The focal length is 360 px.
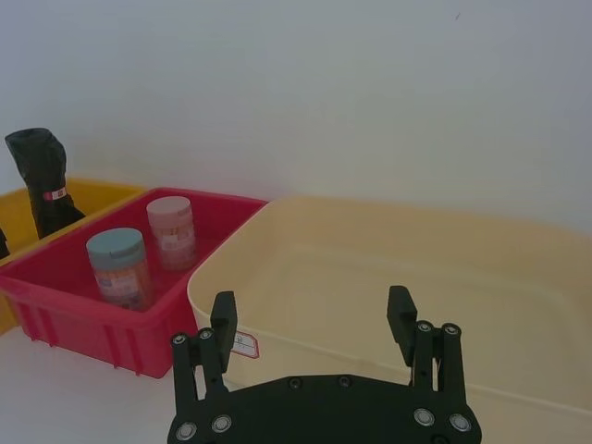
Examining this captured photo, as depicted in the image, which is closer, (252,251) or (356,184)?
(252,251)

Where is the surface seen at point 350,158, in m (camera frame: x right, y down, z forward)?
(0.062, -0.075, 0.430)

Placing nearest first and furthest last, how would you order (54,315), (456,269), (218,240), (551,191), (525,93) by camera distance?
(54,315) < (525,93) < (551,191) < (456,269) < (218,240)

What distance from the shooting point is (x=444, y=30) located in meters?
0.338

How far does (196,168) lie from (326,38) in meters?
0.241

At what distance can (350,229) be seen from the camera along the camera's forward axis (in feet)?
1.505

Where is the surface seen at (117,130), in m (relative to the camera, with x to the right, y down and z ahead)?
(-0.253, -0.129, 0.510)

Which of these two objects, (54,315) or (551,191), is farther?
(551,191)

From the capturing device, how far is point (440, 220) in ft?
1.369

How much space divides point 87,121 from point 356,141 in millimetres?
385

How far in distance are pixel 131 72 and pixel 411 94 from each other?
1.156 feet

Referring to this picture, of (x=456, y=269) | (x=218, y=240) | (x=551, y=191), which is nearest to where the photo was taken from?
(x=551, y=191)

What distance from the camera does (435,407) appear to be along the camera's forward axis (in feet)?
0.340

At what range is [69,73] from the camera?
1.612ft

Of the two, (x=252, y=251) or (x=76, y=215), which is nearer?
(x=252, y=251)

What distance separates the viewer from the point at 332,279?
430 millimetres

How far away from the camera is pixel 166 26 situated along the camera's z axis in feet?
1.404

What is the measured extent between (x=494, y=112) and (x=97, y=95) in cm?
49.5

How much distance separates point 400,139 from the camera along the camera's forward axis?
397 mm

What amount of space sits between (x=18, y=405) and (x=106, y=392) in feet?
0.216

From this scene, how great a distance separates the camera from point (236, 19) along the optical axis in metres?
0.399

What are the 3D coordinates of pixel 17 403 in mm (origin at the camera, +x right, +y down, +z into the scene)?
(-222, 144, 285)

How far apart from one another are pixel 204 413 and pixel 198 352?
1.66 inches
